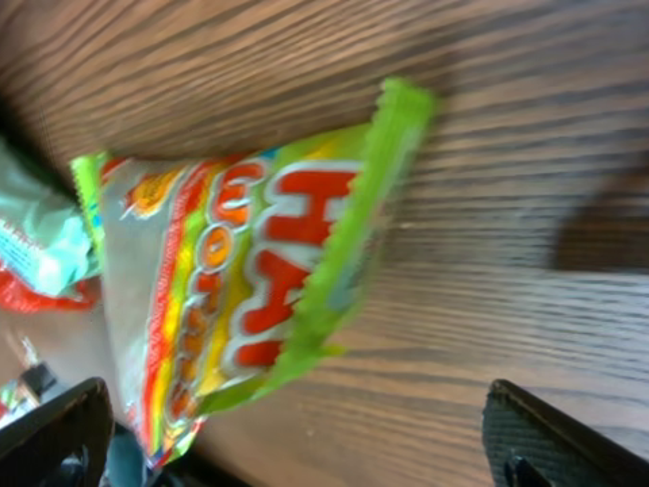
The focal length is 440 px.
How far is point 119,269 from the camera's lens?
13.7 cm

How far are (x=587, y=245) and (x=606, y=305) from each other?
1.6 cm

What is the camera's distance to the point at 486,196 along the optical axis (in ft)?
0.353

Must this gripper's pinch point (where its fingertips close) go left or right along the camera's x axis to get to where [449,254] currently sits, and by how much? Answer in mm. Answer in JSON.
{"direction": "right", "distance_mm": 41}

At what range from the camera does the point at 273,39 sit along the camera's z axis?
0.115m

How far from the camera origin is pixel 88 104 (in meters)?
0.185

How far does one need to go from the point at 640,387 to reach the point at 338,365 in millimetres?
104

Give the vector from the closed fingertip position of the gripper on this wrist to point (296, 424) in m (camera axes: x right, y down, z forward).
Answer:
(-0.009, 0.066, 0.148)

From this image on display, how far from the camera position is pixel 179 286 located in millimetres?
111

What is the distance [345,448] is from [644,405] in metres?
0.145

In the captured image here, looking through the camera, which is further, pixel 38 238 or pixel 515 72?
pixel 38 238

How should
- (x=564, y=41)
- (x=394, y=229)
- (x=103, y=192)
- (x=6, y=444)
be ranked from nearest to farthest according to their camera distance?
1. (x=6, y=444)
2. (x=564, y=41)
3. (x=394, y=229)
4. (x=103, y=192)

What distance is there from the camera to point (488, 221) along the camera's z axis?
110 millimetres

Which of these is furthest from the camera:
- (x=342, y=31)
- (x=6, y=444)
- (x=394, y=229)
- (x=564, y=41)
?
(x=394, y=229)

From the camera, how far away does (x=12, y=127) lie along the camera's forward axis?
9.67 inches

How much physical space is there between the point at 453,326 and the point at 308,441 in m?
0.149

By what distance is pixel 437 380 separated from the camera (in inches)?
6.07

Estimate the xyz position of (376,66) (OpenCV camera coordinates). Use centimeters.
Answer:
(1.2, -4.2, 10.4)

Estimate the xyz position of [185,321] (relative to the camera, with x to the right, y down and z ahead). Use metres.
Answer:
(-0.035, 0.019, 0.107)

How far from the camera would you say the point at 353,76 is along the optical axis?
0.357 feet

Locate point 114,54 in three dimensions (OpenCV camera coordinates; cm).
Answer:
(-7.8, -7.0, 15.6)

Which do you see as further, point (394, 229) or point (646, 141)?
point (394, 229)

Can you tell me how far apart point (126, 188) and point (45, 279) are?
0.133 meters

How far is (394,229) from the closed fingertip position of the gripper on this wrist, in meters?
0.058

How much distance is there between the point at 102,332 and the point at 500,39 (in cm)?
39.1

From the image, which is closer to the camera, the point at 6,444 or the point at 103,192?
the point at 6,444

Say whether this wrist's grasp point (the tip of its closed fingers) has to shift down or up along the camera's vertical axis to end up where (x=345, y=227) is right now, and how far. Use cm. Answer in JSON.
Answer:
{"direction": "up", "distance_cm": 3.8}
